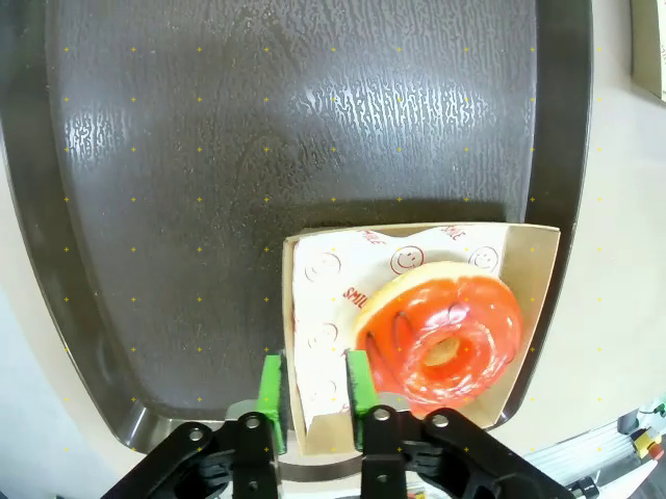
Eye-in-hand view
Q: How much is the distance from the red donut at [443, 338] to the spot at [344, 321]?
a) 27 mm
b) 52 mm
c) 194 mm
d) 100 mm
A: b)
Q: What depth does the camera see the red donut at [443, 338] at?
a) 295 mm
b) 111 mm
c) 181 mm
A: c)
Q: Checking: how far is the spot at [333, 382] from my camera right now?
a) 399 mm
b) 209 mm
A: b)
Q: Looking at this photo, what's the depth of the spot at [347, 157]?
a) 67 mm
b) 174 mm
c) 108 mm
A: b)
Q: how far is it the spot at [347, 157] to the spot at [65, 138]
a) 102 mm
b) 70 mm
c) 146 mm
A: c)
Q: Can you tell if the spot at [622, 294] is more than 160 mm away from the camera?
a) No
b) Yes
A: b)
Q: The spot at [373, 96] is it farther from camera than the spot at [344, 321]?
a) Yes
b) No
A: b)
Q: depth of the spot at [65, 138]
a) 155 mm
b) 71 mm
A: a)
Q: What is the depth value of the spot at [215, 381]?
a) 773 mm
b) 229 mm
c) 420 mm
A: b)
